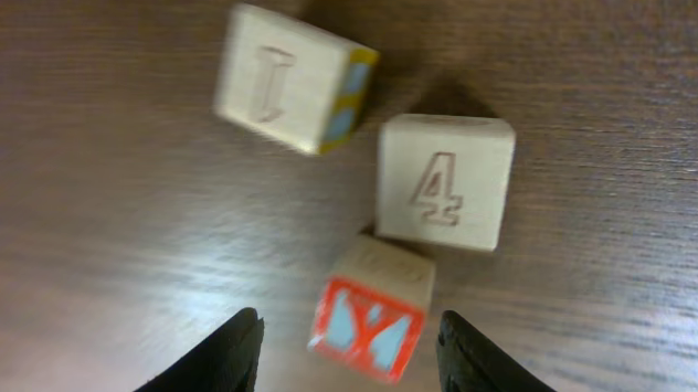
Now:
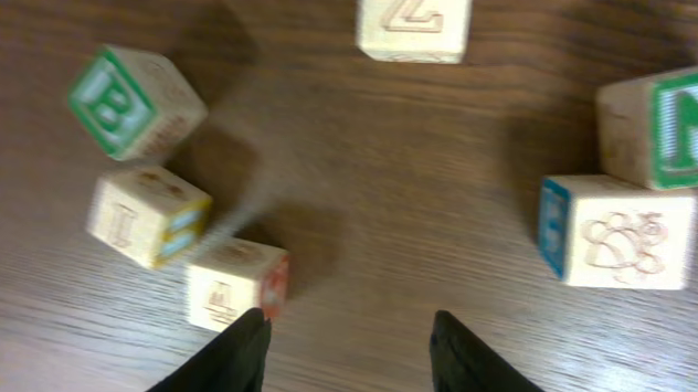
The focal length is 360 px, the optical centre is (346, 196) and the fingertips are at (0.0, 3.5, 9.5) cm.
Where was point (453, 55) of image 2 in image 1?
out of view
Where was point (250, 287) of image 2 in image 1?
[495, 152]
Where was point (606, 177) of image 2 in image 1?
out of view
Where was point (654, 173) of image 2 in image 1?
out of view
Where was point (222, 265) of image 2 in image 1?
[434, 126]
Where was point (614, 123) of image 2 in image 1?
out of view
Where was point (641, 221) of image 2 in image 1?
out of view
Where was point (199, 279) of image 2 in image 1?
[400, 152]
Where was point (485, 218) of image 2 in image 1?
out of view
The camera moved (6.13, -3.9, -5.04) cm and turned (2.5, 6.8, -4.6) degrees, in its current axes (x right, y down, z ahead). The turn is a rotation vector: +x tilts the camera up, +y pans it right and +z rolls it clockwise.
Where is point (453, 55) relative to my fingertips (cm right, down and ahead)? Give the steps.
Same point in image 1: out of view, so can't triangulate
Estimated depth ≈ 11.0 cm
Right of the camera = (x - centre x) * depth / focal length = (453 - 346) * 11.0 / 360 = 3.3 cm
Down from the camera = (y - centre y) * depth / focal length = (55 - 196) * 11.0 / 360 = -4.3 cm
Offset = (right, down, depth) - fingertips = (3.3, -4.3, 11.0) - (0.0, 3.5, 9.5) = (3.3, -7.8, 1.5) cm
Between the fingers? no
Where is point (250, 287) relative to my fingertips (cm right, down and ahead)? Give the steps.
Same point in image 1: (495, 152)
Lens distortion: small
Corrected for the turn = (495, 152) rotated by (-2.5, -6.8, 4.6) degrees = (449, 179)
Disparity in x = 449 - 250 = 199 px
Pixels from centre = 449 - 346 = 103 px
Depth = (focal length * move right - pixels from centre * move ahead) / disparity = (360 * 6.13 - 103 * (-5.04)) / 199 = (2206.8 - (-519.12)) / 199 = 2725.92 / 199 = 13.7 cm
Right of the camera = (x - centre x) * depth / focal length = (250 - 346) * 13.7 / 360 = -3.7 cm
Down from the camera = (y - centre y) * depth / focal length = (287 - 196) * 13.7 / 360 = 3.5 cm
Offset = (right, down, depth) - fingertips = (-3.7, 3.5, 13.7) - (0.0, 3.5, 9.5) = (-3.7, 0.0, 4.2) cm
Between the fingers? no
